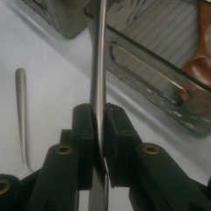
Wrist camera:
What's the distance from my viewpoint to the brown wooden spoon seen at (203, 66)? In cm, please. around 20.5 centimeters
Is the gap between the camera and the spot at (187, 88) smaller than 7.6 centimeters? no
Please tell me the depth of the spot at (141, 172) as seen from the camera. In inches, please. around 2.5 inches
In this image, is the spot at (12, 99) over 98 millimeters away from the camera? yes
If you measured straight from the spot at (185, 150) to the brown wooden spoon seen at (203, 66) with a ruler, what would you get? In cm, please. around 8.6 centimeters
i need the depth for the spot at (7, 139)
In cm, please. around 20.8 centimeters
